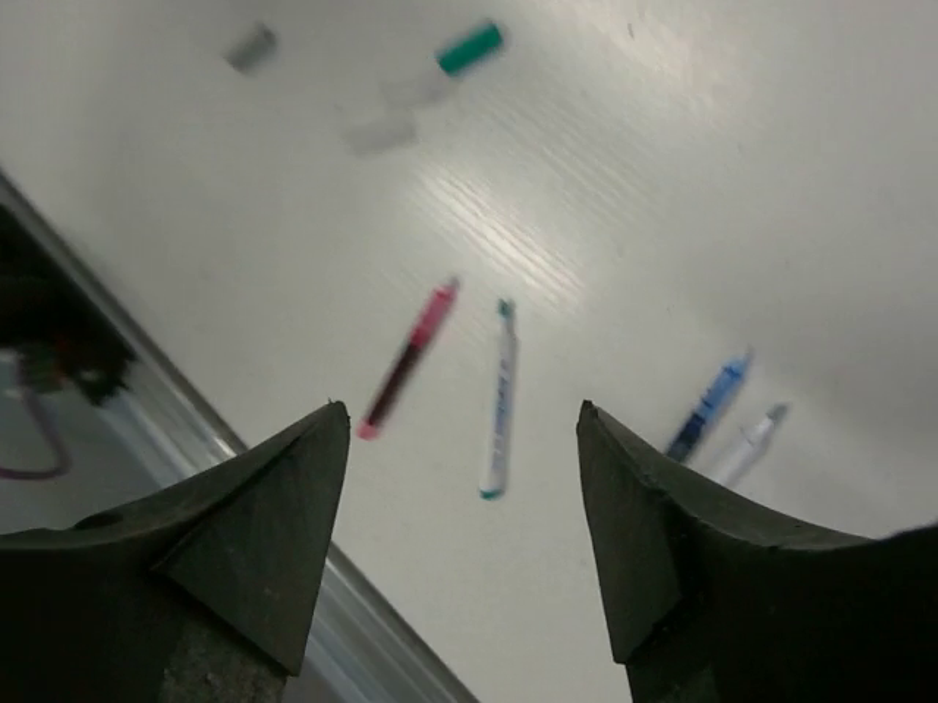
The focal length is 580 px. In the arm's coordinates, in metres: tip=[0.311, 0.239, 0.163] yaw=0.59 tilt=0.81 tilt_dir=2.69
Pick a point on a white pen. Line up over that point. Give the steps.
White pen: pixel (493, 484)
Where the gripper would land: (616, 333)
Offset right in the image ≈ -0.065 m
Offset up in the image ≈ -0.090 m
Image right, in the arm's axes = (cos(yaw), sin(yaw)) = (cos(0.59), sin(0.59)) = (0.831, 0.556)
Image up, in the arm's axes = (-sin(yaw), cos(yaw)) = (-0.556, 0.831)
Move = offset right × image right + offset up × image up = -0.065 × (0.831, 0.556) + (-0.090) × (-0.556, 0.831) = (-0.004, -0.111) m
New position = tip + move = (0.311, 0.239) + (-0.004, -0.111) = (0.307, 0.128) m
Length of the move = √((-0.004)² + (-0.111)²) = 0.111 m
Already lined up (within 0.02 m)? 0.111 ≥ 0.02, so no
